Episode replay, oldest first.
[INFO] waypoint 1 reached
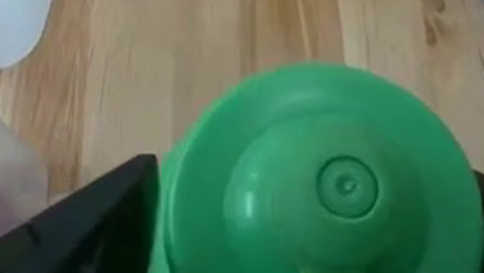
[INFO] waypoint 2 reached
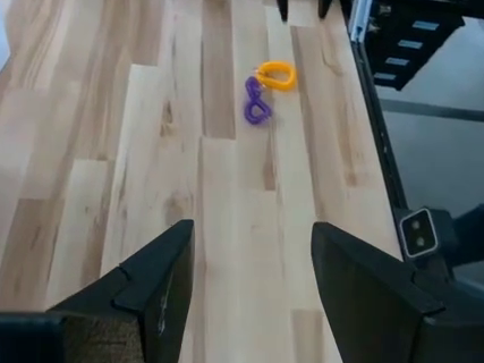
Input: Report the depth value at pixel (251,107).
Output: The estimated depth of pixel (251,107) from the camera is 454 mm.
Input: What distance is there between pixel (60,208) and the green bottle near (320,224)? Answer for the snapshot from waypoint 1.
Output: The direct distance between pixel (60,208) and the green bottle near (320,224) works out to 39 mm.
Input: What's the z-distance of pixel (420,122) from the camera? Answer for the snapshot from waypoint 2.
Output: Along the camera's viewing axis, pixel (420,122) is 1747 mm out.
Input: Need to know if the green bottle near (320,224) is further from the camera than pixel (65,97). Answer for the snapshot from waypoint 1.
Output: No
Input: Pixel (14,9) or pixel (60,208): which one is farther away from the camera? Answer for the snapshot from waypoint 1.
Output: Between pixel (14,9) and pixel (60,208), the greater distance from the camera belongs to pixel (14,9).
